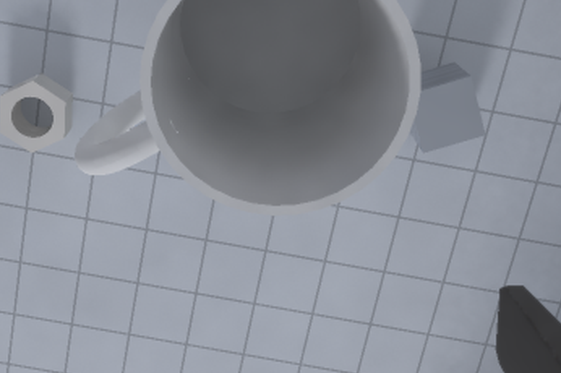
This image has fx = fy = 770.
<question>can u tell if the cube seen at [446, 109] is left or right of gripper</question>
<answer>I'm going with right.</answer>
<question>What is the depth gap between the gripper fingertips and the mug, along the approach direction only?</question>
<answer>About 7.6 inches, forward only.</answer>
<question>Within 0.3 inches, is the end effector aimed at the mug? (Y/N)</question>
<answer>N</answer>
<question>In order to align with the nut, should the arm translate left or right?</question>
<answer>Should be left.</answer>
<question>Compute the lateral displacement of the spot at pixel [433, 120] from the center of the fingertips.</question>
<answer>Looks like 2.9 inches to the right.</answer>
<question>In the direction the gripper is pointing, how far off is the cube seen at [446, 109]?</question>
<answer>The cube seen at [446, 109]: 6.7 inches.</answer>
